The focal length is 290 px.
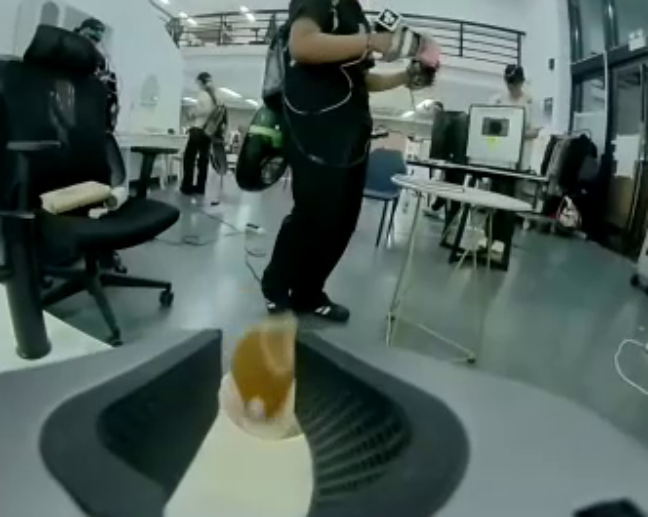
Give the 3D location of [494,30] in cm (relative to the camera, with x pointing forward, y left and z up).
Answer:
(427.5, -343.9, 396.4)

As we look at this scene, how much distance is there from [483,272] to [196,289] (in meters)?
1.978

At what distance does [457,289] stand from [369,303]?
66.8 cm

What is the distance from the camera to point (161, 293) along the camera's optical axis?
1.166 meters

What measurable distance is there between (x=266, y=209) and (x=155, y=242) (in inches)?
63.10

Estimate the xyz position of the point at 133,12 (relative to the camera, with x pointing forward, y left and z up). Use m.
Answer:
(2.209, 2.154, 2.861)

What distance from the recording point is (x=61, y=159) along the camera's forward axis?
81.6cm

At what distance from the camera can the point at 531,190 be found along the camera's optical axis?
161.51 inches

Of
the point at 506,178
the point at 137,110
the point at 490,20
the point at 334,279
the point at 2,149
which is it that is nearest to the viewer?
the point at 2,149

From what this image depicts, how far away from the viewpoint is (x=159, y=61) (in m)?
2.959

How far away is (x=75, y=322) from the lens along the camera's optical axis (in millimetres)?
879

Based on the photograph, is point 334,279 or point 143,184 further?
point 334,279

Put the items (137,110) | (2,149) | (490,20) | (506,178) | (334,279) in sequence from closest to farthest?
(2,149) → (334,279) → (506,178) → (137,110) → (490,20)

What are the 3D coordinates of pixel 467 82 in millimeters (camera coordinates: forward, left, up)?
(4710, -2784, 3041)

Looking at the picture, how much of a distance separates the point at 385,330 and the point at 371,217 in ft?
7.508

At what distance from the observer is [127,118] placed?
8.758ft

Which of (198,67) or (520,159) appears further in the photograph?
(198,67)

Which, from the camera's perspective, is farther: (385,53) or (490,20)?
(490,20)

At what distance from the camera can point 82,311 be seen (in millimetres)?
951

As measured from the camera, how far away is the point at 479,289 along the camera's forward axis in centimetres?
189.4

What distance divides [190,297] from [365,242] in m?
1.611

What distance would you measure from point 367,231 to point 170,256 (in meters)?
1.871

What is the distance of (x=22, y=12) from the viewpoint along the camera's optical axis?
996 mm
